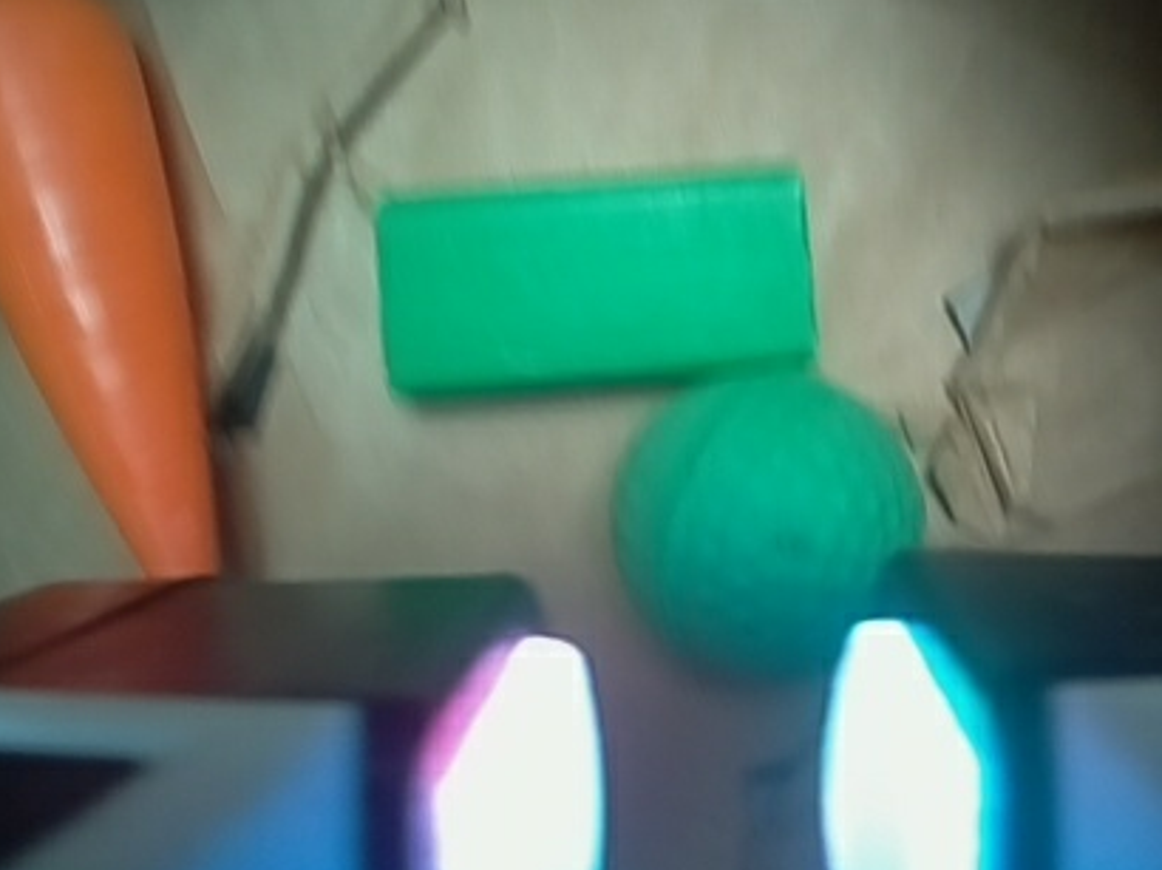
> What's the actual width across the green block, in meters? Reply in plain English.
Around 0.030 metres, I'd say.
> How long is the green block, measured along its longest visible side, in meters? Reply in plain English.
About 0.061 metres.
